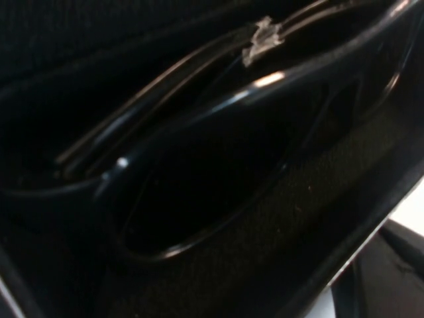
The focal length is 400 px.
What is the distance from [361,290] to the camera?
7.3 centimetres

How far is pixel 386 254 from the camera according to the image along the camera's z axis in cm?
8.8

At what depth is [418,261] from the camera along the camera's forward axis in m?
0.087

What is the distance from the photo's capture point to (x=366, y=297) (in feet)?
0.226

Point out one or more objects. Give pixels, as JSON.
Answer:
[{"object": "case wall", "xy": [344, 251]}]

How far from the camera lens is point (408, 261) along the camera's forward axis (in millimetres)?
87

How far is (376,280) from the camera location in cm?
7.6
